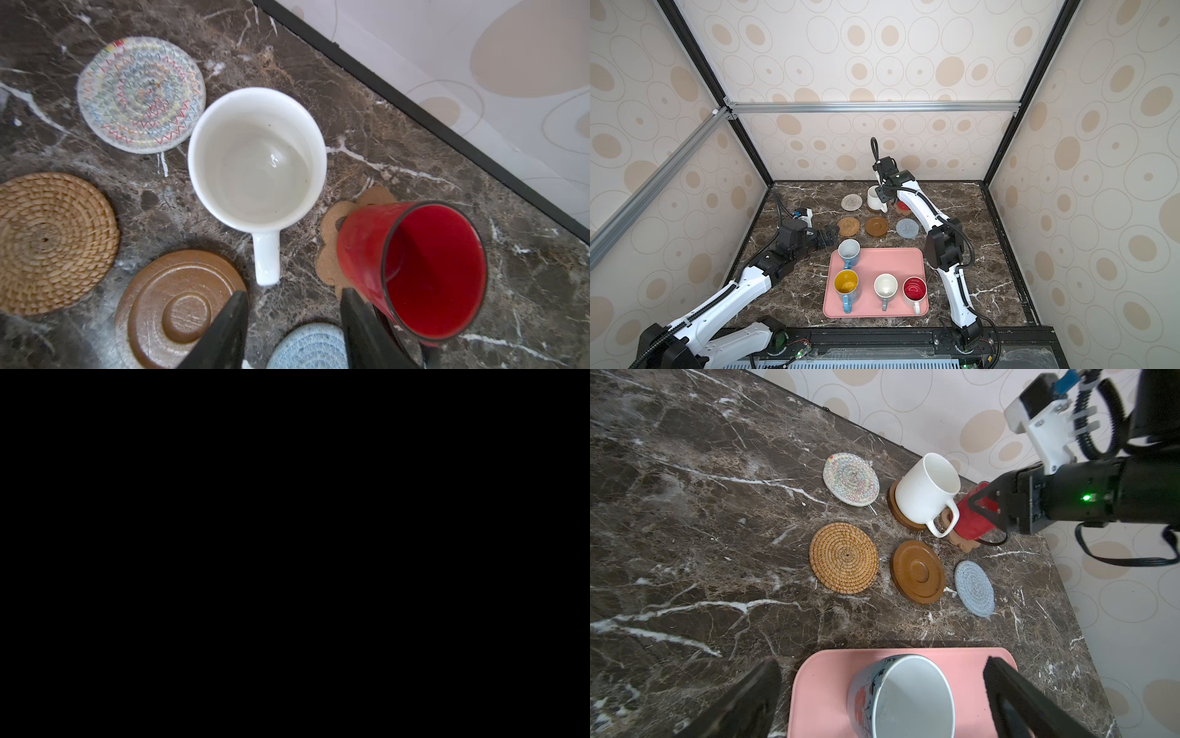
gap between jaw tips and the cork-like paw coaster at pixel x=332, y=259?
Answer: 0.131m
How far laterally do the gripper fingers have to travel to be aligned with the red mug at pixel x=412, y=265?
Answer: 0.119m right
Forward gap along the tool axis between gripper tips and the red mug at pixel x=412, y=265?
Answer: 0.088m
